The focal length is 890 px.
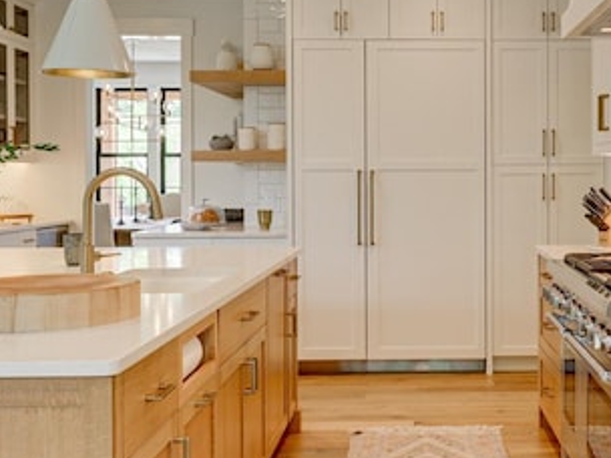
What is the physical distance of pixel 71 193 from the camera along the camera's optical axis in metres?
7.20

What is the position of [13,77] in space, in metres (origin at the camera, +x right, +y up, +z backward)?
(-2.09, 1.11, -6.76)

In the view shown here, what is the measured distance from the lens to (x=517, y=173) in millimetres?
5182

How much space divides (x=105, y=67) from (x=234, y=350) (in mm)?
1091

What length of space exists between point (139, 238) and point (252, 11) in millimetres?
1649

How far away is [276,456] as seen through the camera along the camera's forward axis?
388cm

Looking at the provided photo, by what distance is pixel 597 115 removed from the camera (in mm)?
3845

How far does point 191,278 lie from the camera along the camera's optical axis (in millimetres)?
3244

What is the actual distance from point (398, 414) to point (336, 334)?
97 centimetres

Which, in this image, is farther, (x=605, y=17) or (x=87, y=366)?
(x=605, y=17)

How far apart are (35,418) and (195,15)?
5.54m

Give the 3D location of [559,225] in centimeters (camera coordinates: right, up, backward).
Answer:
(150, 1, -517)

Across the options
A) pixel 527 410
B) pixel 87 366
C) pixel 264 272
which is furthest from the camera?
pixel 527 410

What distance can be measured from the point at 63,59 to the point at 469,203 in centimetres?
278

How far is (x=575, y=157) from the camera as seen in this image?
5132mm

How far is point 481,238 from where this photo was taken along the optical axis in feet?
17.1

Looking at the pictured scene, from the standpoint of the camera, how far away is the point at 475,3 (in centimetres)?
515

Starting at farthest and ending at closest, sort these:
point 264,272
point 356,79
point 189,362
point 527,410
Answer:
point 356,79
point 527,410
point 264,272
point 189,362

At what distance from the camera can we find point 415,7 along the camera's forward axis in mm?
5174

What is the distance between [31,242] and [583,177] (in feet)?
12.6

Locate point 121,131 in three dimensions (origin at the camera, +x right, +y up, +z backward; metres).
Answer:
(-2.03, 1.10, -10.37)

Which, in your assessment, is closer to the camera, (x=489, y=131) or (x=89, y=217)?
(x=89, y=217)

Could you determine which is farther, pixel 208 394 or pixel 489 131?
pixel 489 131
